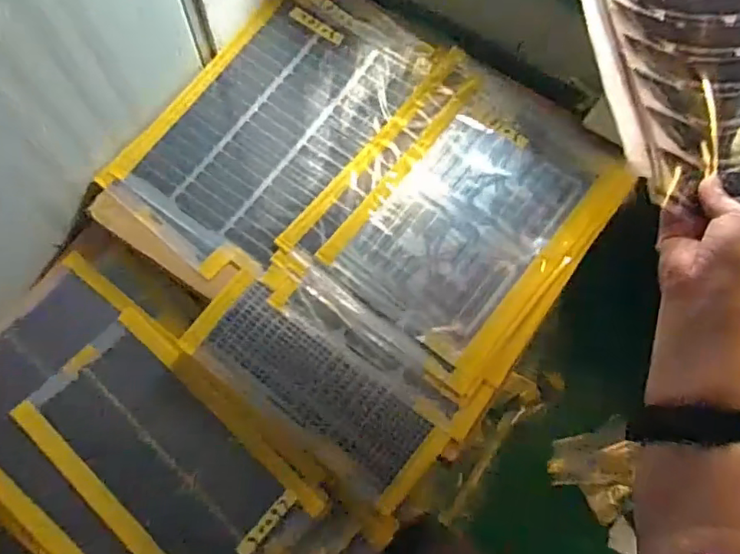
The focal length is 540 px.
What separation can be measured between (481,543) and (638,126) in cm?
106.6

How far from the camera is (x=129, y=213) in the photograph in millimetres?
850

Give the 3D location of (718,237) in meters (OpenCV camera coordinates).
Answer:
(0.252, -0.027, 0.411)

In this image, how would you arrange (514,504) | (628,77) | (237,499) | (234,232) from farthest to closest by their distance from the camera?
(514,504)
(234,232)
(237,499)
(628,77)

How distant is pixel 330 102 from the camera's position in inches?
37.22

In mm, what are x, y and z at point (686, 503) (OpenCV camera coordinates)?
(222, 160, 382)

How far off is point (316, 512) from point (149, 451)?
259 mm

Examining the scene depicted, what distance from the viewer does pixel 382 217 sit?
2.849 ft

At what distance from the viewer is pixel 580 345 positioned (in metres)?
1.36

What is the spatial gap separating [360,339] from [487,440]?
2.188ft

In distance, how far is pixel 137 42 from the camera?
0.81 metres

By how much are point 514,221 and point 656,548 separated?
0.57 metres

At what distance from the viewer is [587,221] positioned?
0.87 meters

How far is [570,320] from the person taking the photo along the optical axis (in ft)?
4.53

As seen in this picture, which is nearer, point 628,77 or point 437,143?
point 628,77

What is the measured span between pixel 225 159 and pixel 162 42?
19.2cm

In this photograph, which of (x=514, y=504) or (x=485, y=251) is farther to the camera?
(x=514, y=504)

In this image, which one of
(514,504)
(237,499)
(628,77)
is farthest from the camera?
(514,504)

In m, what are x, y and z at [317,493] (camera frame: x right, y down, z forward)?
(-0.078, 0.319, 0.768)

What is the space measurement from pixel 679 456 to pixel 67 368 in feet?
2.62

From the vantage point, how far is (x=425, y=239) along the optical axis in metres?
0.86

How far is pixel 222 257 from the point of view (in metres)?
0.84

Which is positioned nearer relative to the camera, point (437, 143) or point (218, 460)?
point (218, 460)
